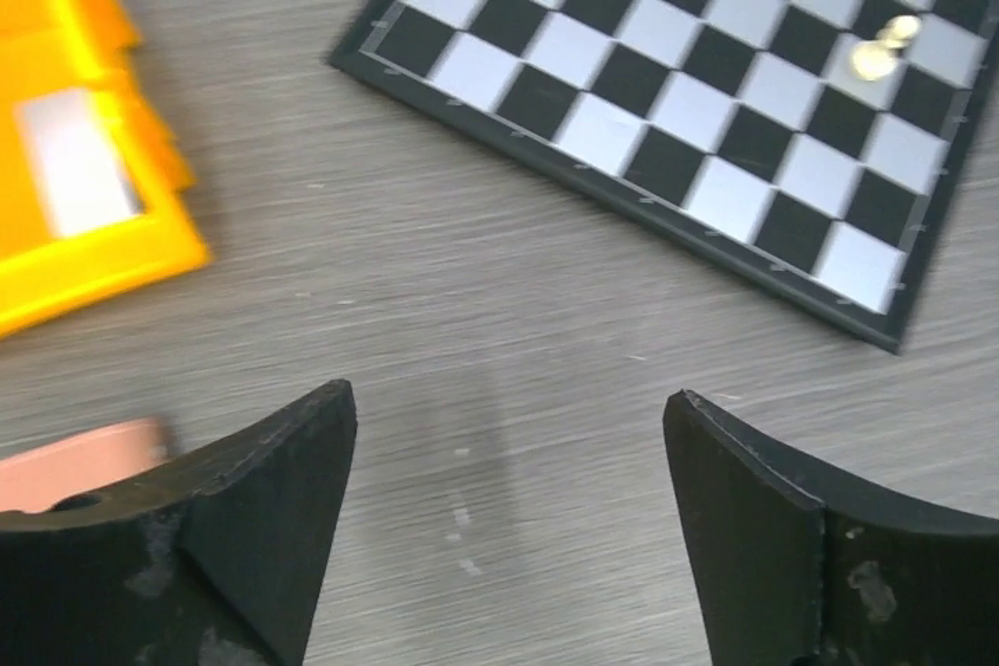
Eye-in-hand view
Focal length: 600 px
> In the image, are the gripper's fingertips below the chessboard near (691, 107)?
Yep.
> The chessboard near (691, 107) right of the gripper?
yep
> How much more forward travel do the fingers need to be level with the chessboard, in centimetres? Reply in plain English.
Looks like 20.2 cm.
